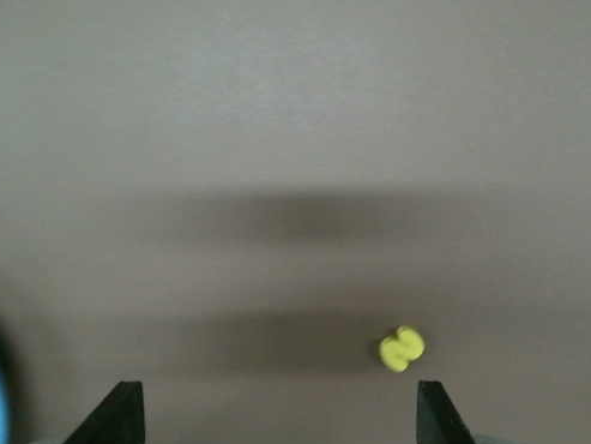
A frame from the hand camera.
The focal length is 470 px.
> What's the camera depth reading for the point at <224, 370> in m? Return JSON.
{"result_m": 0.28}
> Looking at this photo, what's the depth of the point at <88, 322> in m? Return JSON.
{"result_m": 0.28}
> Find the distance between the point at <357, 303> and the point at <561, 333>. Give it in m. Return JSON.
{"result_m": 0.13}
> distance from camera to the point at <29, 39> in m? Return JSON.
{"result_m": 0.25}
